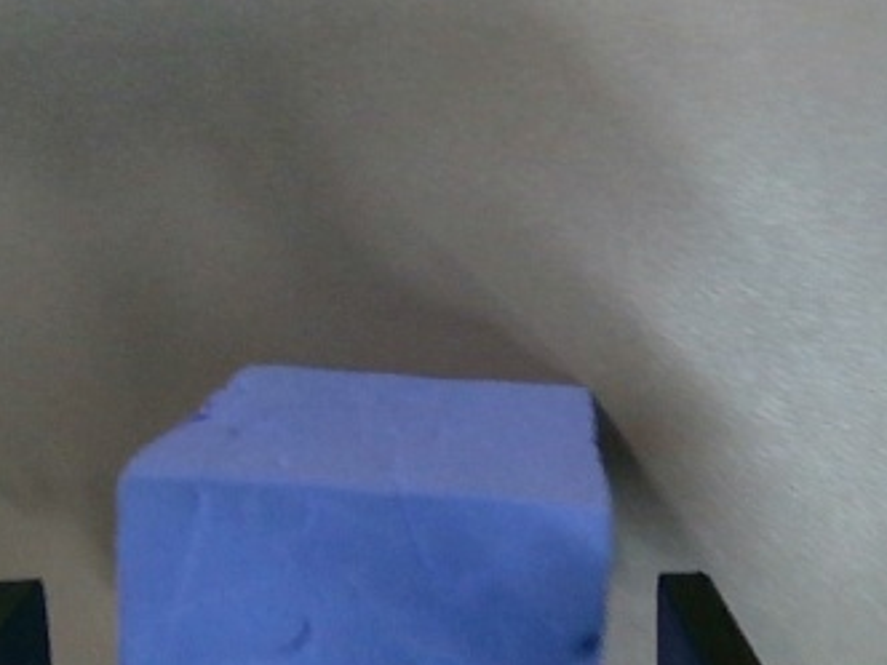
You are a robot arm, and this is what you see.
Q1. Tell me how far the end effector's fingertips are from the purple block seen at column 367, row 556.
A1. 0.045 metres

